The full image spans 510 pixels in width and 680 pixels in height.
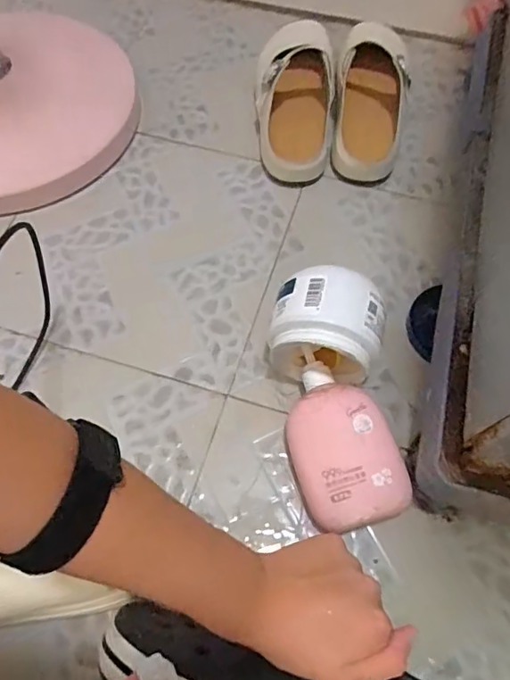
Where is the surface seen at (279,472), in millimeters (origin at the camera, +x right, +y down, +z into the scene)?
(22, 120, 466)

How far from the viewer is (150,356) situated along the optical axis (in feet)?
1.693

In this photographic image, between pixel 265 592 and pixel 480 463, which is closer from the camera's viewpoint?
pixel 265 592

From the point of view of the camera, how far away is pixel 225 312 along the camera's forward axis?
1.760 feet

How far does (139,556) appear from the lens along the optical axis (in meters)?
0.250

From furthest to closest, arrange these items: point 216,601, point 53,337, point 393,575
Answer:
1. point 53,337
2. point 393,575
3. point 216,601

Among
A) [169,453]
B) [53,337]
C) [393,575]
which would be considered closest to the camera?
[393,575]

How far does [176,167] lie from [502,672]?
595 mm

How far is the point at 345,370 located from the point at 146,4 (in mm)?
658

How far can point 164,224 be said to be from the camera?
0.589 m

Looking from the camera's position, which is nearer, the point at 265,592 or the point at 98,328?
the point at 265,592

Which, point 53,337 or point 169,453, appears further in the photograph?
point 53,337

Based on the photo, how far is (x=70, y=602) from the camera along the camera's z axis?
38.2 centimetres

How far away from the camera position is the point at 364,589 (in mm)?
314

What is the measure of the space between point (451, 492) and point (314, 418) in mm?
121

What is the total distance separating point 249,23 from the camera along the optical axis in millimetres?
730

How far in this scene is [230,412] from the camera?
0.488 m

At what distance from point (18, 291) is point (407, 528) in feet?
1.512

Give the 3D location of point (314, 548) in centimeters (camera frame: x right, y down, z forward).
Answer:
(3.9, 13.7, 33.9)

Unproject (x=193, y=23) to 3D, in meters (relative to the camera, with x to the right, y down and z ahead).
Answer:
(-0.090, -0.459, 0.747)

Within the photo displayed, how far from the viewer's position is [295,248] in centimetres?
57.6

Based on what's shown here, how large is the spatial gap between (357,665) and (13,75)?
0.680 metres

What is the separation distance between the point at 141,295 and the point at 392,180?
0.330 m
